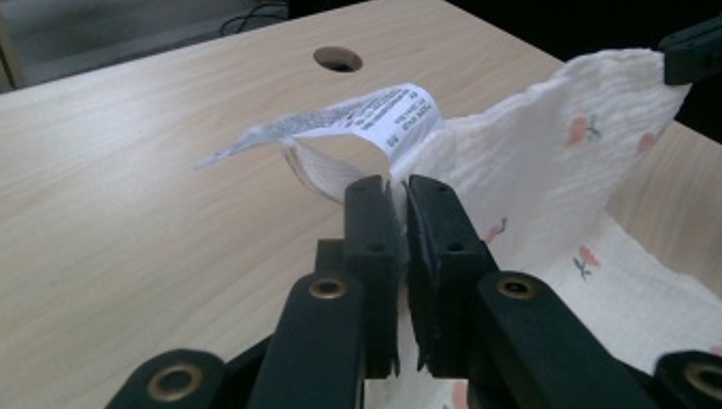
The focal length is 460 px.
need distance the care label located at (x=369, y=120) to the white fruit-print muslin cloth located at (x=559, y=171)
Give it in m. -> 0.155
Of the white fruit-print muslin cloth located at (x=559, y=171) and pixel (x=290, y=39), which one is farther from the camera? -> pixel (x=290, y=39)
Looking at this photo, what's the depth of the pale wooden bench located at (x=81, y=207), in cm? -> 27.2
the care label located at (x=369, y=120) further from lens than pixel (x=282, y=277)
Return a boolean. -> false
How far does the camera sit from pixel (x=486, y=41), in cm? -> 55.0
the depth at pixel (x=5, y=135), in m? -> 0.297
